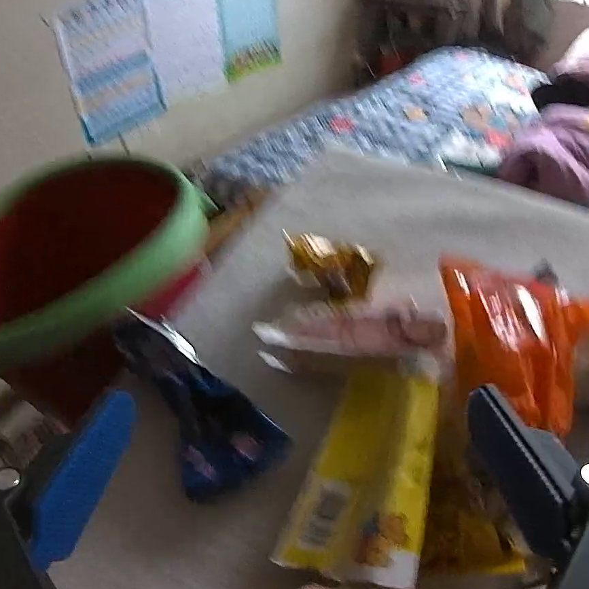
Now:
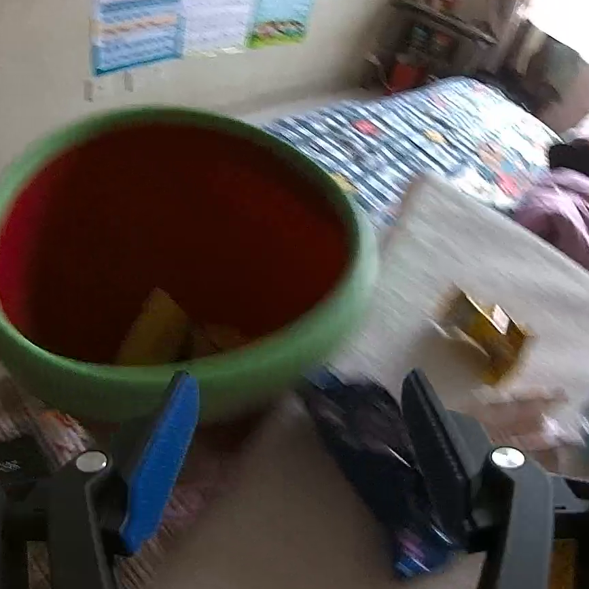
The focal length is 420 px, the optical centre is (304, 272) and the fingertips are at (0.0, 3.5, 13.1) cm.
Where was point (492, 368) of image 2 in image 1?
[336, 299]
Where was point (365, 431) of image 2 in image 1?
[151, 363]
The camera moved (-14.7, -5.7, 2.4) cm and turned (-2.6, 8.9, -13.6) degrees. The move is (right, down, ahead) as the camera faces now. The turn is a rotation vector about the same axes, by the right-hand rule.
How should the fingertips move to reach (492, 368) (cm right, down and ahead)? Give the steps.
Same point in image 1: (336, 299)
Lens distortion: too large to triangulate
Estimated depth ≈ 25.6 cm
Right of the camera ≈ 12.6 cm
Down from the camera ≈ 6.4 cm
From the fingertips = (right, down, depth) - fingertips = (12.6, 6.4, 25.6) - (0.0, 3.5, 13.1) = (12.6, 2.9, 12.5) cm
If I closed now, would that point be between the fingertips? no
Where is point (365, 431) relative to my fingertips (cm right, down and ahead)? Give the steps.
Same point in image 1: (151, 363)
Lens distortion: small
Corrected for the turn = (151, 363) rotated by (2.6, -8.9, 13.6) degrees = (57, 300)
Parallax in x = 57 - 365 = -308 px
Pixels from centre = 57 - 304 = -247 px
Depth = (focal length × move right - pixels from centre × move ahead) / parallax = (420 × (-14.7) - (-247) × 2.4) / (-308) = (-6174 - (-592.8)) / (-308) = -5581.2 / (-308) = 18.1 cm
Right of the camera ≈ 2.8 cm
Down from the camera ≈ 7.3 cm
From the fingertips = (right, down, depth) - fingertips = (2.8, 7.3, 18.1) - (0.0, 3.5, 13.1) = (2.8, 3.8, 5.0) cm
If I closed now, would that point be between the fingertips? no
